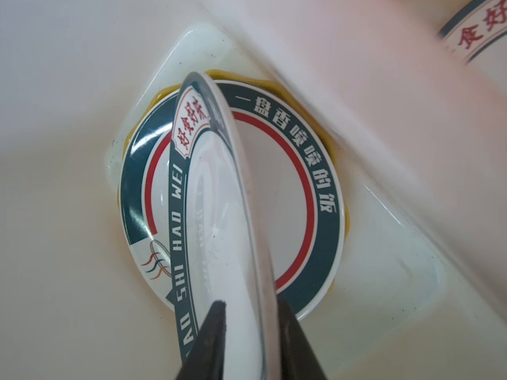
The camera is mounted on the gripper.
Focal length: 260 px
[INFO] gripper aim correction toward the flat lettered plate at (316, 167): 0.05 metres to the right, 0.01 metres up
